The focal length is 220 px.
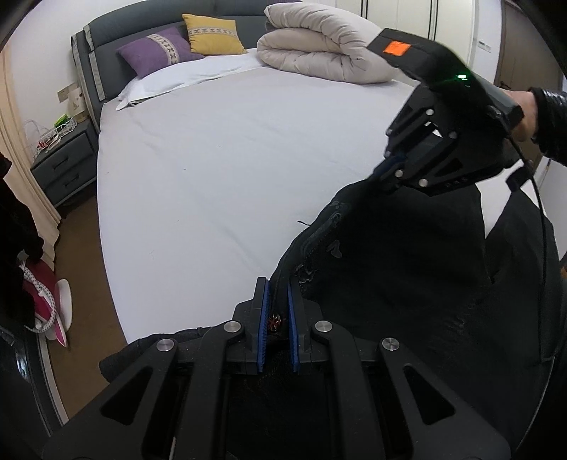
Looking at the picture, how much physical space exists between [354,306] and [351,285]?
19 millimetres

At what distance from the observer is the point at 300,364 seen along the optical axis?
0.062 meters

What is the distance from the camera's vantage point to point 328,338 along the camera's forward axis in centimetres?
7.0

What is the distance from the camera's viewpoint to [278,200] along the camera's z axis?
0.911 feet

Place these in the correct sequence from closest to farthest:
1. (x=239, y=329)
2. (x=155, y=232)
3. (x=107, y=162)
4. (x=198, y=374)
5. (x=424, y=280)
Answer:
(x=198, y=374) → (x=239, y=329) → (x=424, y=280) → (x=155, y=232) → (x=107, y=162)

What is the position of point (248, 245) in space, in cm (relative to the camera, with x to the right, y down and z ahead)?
(-3.5, 1.6, 23.2)

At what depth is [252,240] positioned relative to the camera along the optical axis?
0.775 feet

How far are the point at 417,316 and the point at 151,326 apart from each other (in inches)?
9.73

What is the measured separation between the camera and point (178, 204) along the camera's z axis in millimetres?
275

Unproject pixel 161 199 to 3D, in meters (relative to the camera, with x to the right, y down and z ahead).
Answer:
(-0.174, -0.045, 0.282)

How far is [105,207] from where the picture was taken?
11.00 inches

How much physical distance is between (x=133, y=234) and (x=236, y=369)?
0.847 feet

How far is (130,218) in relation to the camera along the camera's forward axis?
26.0 cm

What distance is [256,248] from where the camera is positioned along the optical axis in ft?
0.753

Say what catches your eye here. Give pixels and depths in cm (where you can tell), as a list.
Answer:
- folded beige duvet (319, 46)
- grey nightstand (65, 159)
- black pants (389, 262): 18.5 cm
- pink bag (38, 297)
- white bed (220, 170)

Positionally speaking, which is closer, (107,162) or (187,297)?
(187,297)

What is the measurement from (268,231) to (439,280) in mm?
188

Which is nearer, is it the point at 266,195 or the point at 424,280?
the point at 424,280
